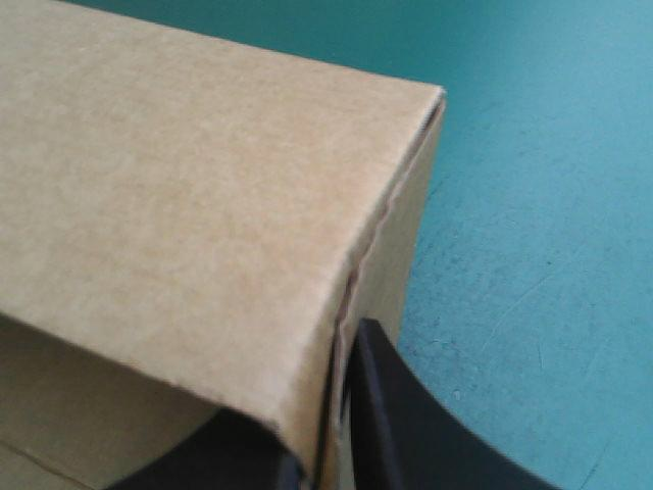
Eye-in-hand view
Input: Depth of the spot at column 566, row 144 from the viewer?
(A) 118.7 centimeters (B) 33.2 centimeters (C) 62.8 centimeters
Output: B
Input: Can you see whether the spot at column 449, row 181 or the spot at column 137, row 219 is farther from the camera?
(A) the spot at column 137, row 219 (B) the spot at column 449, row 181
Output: B
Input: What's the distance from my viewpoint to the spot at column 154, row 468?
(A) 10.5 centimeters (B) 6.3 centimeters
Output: B
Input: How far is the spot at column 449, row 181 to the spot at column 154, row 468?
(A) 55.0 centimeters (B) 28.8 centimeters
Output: B
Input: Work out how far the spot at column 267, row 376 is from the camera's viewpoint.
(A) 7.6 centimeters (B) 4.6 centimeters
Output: A
